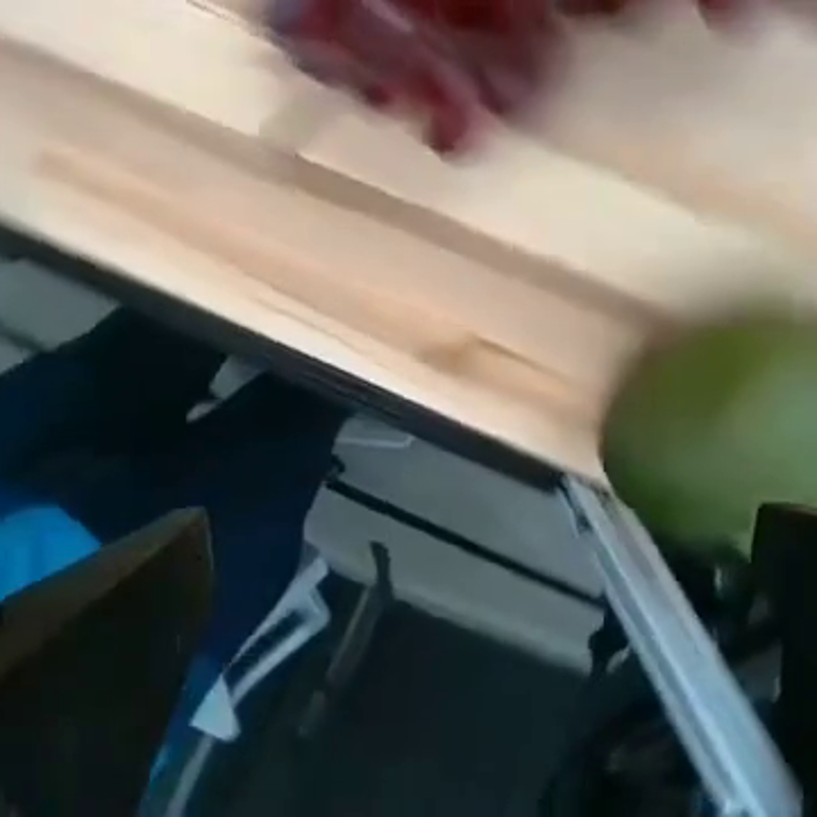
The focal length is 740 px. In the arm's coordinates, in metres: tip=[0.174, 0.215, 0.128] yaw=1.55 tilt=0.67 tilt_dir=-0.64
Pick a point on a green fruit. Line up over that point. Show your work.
Green fruit: at (747, 427)
Going straight down, the gripper lands at: (678, 111)
Error right in the image ~ 0.043 m
Error up in the image ~ -0.055 m
Image right, in the arm's axes = (cos(yaw), sin(yaw)) = (cos(1.55), sin(1.55)) = (0.021, 1.000)
Image up, in the arm's axes = (-sin(yaw), cos(yaw)) = (-1.000, 0.021)
Move = error right * image right + error up * image up = 0.043 * (0.021, 1.000) + (-0.055) * (-1.000, 0.021) = (0.056, 0.042) m
Target = tip + move = (0.174, 0.215) + (0.056, 0.042) = (0.230, 0.257) m
Length of the move = sqrt(0.056**2 + 0.042**2) = 0.070 m
Lined up to begin with (within 0.02 m)? 0.070 >= 0.02, so no
